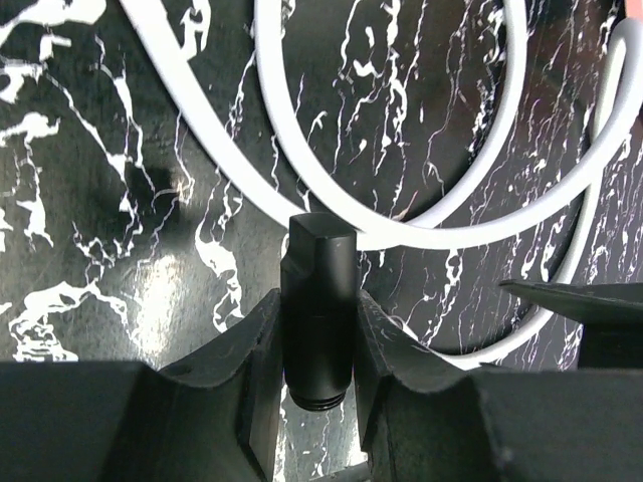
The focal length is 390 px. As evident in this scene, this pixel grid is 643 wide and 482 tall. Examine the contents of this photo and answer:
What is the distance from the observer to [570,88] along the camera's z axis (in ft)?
1.30

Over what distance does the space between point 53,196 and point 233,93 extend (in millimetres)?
100

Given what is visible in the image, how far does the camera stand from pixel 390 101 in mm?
269

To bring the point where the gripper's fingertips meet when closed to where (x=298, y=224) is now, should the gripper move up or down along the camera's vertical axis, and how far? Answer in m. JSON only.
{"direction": "up", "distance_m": 0.025}

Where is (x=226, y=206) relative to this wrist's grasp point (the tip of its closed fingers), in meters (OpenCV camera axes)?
(-0.052, -0.041, 0.071)

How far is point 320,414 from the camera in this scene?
295 millimetres

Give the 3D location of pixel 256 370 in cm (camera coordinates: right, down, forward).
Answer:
(-1.3, 2.5, 7.7)

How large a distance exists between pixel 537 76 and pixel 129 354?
40.1 cm

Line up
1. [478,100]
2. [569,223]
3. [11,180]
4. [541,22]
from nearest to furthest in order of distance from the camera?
[11,180] → [478,100] → [541,22] → [569,223]

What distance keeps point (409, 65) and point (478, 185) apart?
0.13 m

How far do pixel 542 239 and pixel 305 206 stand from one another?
310mm

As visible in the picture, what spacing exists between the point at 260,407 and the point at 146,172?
0.15m

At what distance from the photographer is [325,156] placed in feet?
0.82

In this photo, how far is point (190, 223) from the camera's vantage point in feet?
0.69

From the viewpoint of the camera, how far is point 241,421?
2.48 inches

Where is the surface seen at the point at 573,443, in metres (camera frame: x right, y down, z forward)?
(0.019, 0.015, 0.030)

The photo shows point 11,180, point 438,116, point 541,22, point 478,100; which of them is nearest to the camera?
point 11,180

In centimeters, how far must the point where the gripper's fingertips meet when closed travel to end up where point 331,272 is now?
3.9

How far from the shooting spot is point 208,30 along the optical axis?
19.5 cm

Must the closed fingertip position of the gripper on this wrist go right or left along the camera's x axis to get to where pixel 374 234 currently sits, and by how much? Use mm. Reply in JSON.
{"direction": "right", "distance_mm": 35}

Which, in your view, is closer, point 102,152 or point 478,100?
point 102,152

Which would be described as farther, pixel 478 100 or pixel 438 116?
pixel 478 100

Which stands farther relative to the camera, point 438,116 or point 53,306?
point 438,116

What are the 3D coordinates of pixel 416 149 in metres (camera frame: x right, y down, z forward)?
(0.070, -0.072, 0.293)

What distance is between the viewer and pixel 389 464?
0.227ft

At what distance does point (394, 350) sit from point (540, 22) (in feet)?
1.26

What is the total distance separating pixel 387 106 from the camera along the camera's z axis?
0.27 metres
